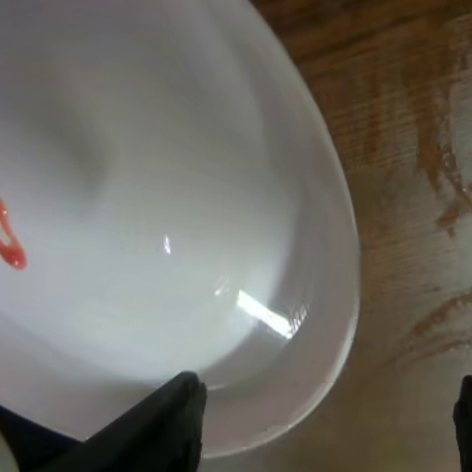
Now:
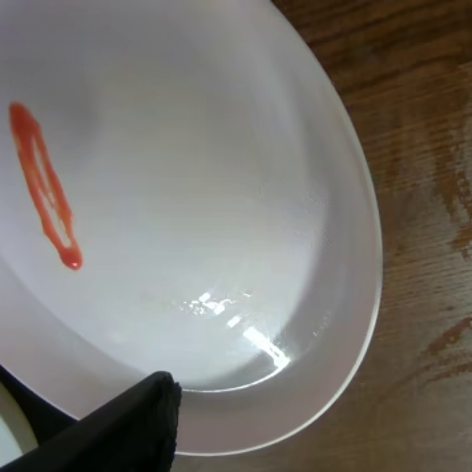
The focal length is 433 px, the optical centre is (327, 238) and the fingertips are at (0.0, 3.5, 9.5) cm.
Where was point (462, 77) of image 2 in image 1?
[448, 36]
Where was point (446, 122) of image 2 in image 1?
[430, 90]
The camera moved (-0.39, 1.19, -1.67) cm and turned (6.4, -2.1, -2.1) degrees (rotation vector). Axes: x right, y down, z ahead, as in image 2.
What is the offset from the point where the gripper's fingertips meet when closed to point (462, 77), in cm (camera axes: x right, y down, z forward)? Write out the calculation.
In image 1: (448, 36)
Lens distortion: small
With the camera's turn undone = (448, 36) rotated by (-6.4, 2.1, 2.1) degrees = (466, 95)
Parallax in y = 95 - 77 = 18 px
Pixels from centre = 95 - 238 = -143 px
Depth = (focal length * move down - pixels from centre * move ahead) / parallax = (433 * 1.19 - (-143) * (-1.67)) / 18 = (515.27 - 238.81) / 18 = 276.46 / 18 = 15.4 cm
Right of the camera = (x - centre x) * depth / focal length = (462 - 327) * 15.4 / 433 = 4.8 cm
Down from the camera = (y - centre y) * depth / focal length = (77 - 238) * 15.4 / 433 = -5.7 cm
Offset = (right, down, depth) - fingertips = (4.8, -5.7, 15.4) - (0.0, 3.5, 9.5) = (4.8, -9.2, 5.9) cm
Between the fingers? no
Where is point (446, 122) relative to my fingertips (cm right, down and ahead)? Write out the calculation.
In image 1: (430, 90)
Lens distortion: small
With the camera's turn undone = (430, 90) rotated by (-6.4, 2.1, 2.1) degrees = (448, 145)
Parallax in y = 145 - 122 = 23 px
Pixels from centre = 145 - 238 = -93 px
Depth = (focal length * move down - pixels from centre * move ahead) / parallax = (433 * 1.19 - (-93) * (-1.67)) / 23 = (515.27 - 155.31) / 23 = 359.96 / 23 = 15.7 cm
Right of the camera = (x - centre x) * depth / focal length = (446 - 327) * 15.7 / 433 = 4.3 cm
Down from the camera = (y - centre y) * depth / focal length = (122 - 238) * 15.7 / 433 = -4.2 cm
Offset = (right, down, depth) - fingertips = (4.3, -4.2, 15.7) - (0.0, 3.5, 9.5) = (4.3, -7.7, 6.2) cm
Between the fingers? no
